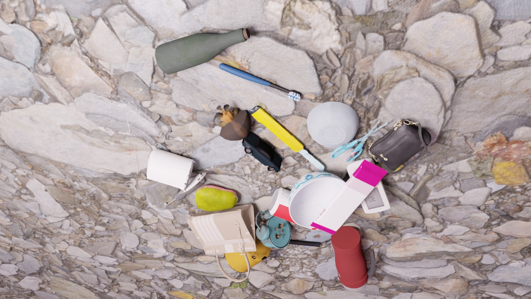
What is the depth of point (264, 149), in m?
0.818
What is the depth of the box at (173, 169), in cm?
90.1
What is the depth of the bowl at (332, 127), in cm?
76.5
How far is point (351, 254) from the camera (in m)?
0.993
